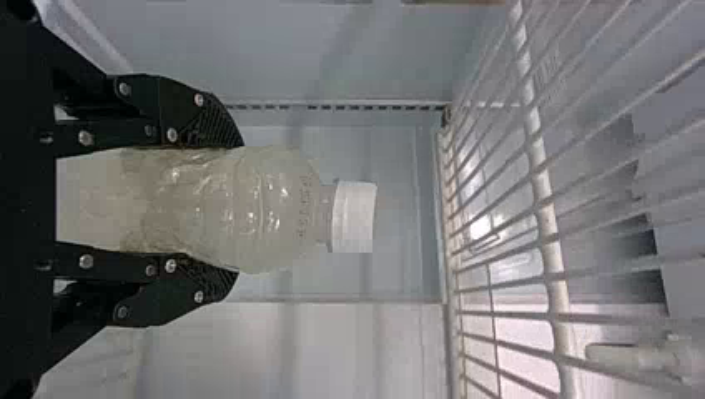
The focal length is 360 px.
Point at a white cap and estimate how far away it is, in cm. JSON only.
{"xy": [348, 238], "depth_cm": 14.6}
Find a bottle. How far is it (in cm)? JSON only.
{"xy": [243, 210], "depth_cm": 13.2}
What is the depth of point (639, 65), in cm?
29.9
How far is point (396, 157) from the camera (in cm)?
38.4
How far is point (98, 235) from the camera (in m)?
0.13
